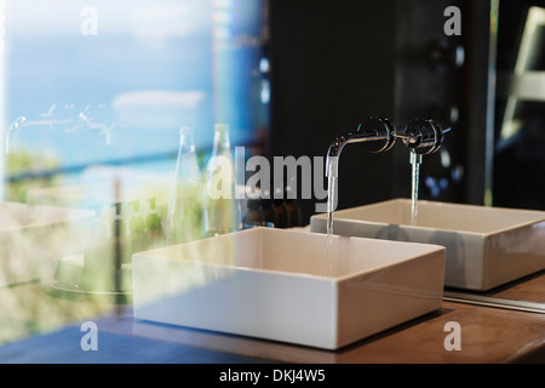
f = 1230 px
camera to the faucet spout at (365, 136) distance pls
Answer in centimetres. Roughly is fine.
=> Looks like 235 centimetres.
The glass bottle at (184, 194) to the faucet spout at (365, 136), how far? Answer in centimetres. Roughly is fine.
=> I get 40 centimetres.
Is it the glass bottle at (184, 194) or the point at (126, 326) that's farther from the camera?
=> The glass bottle at (184, 194), it's more distant.
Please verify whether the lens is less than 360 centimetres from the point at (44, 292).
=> yes
